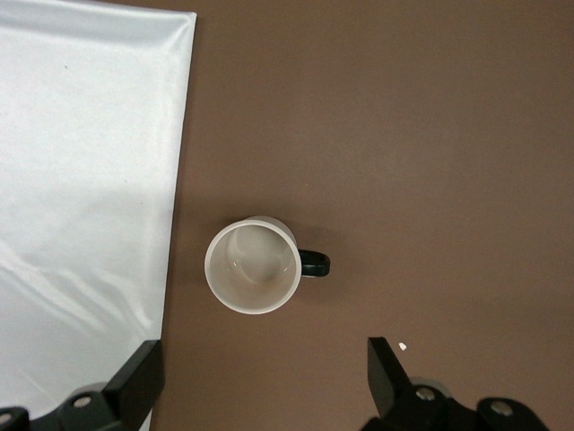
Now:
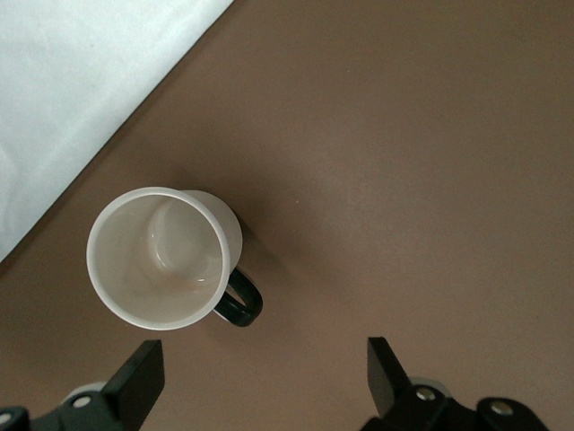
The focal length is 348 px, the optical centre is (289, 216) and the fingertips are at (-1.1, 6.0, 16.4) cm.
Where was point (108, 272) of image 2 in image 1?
[231, 296]
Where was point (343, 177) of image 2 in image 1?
[323, 149]
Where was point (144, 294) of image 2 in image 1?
[257, 297]
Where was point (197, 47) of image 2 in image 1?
[184, 136]
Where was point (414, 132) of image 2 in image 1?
[346, 91]
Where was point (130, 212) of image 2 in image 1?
[217, 255]
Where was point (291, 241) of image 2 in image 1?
[319, 210]
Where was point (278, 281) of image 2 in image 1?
[329, 240]
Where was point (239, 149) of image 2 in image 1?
[250, 177]
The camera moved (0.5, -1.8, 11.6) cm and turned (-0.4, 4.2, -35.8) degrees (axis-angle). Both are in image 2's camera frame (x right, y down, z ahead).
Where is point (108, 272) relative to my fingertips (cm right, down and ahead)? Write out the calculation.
Same point in image 1: (231, 296)
Lens distortion: small
With the camera's turn undone = (231, 296) rotated by (0.4, -4.2, 35.8) degrees = (170, 237)
Parallax in x = 170 - 108 = 62 px
Pixels from centre = 170 - 289 = -119 px
Depth = (focal length × move right - pixels from centre × move ahead) / parallax = (348 × 0.5 - (-119) × 11.6) / 62 = (174 - (-1380.4)) / 62 = 1554.4 / 62 = 25.1 cm
Right of the camera = (x - centre x) × depth / focal length = (108 - 289) × 25.1 / 348 = -13.1 cm
Down from the camera = (y - centre y) × depth / focal length = (272 - 216) × 25.1 / 348 = 4.0 cm
From the fingertips = (right, down, depth) - fingertips = (-13.1, 4.0, 25.1) - (-1.1, 6.0, 16.4) = (-12.0, -2.0, 8.7) cm
Between the fingers? no
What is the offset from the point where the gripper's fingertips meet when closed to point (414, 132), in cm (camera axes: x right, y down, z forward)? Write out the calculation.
Same point in image 1: (346, 91)
Lens distortion: small
With the camera's turn undone = (346, 91) rotated by (0.4, -4.2, 35.8) degrees = (384, 139)
Parallax in x = 384 - 414 = -30 px
Pixels from centre = 384 - 289 = 95 px
Depth = (focal length × move right - pixels from centre × move ahead) / parallax = (348 × 0.5 - 95 × 11.6) / (-30) = (174 - 1102) / (-30) = -928 / (-30) = 30.9 cm
Right of the camera = (x - centre x) × depth / focal length = (414 - 289) × 30.9 / 348 = 11.1 cm
Down from the camera = (y - centre y) × depth / focal length = (132 - 216) × 30.9 / 348 = -7.5 cm
From the fingertips = (right, down, depth) - fingertips = (11.1, -7.5, 30.9) - (-1.1, 6.0, 16.4) = (12.2, -13.5, 14.5) cm
Between the fingers? no
